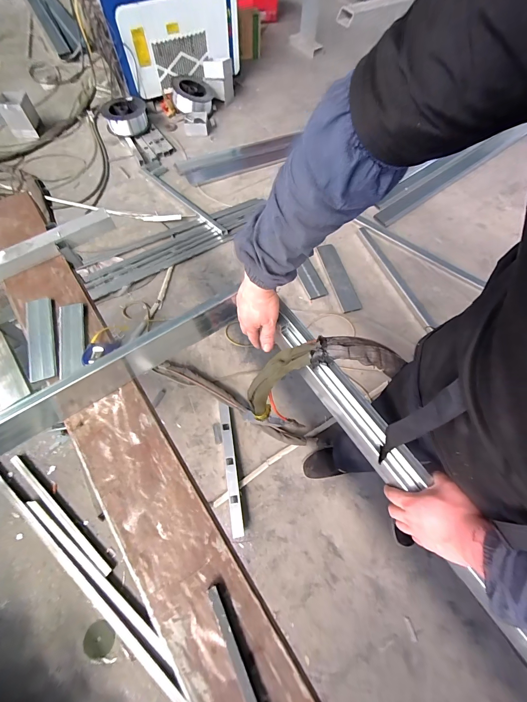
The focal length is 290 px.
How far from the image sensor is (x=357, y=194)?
1.103 feet

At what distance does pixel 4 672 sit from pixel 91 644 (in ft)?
1.09

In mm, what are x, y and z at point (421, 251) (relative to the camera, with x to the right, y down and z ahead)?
(891, -564, 1656)

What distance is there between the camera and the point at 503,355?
238mm

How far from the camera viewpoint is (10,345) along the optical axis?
2.742 feet

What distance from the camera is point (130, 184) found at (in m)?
1.79

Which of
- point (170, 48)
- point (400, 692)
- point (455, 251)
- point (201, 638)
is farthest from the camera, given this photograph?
point (170, 48)

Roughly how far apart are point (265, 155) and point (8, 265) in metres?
1.78

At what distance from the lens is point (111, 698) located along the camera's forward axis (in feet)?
2.97

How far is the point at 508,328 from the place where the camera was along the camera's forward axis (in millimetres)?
226

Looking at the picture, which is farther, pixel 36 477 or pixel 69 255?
pixel 36 477

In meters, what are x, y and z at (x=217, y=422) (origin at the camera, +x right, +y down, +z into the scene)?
(-0.192, 0.298, 1.217)

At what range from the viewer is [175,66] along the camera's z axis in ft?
6.48

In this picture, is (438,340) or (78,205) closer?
(438,340)

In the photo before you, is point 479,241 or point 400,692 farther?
point 479,241

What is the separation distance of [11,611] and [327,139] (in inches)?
60.84

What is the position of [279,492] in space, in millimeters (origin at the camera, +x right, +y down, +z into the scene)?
(61, 548, 1138)

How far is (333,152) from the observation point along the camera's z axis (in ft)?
0.99

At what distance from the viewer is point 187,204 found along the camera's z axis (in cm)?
171.0

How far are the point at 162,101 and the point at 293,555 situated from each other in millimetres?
2802

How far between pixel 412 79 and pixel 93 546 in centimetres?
141.6

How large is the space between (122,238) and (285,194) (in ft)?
5.02

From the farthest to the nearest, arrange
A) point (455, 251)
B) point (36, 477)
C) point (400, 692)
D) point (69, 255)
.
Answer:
1. point (455, 251)
2. point (36, 477)
3. point (400, 692)
4. point (69, 255)
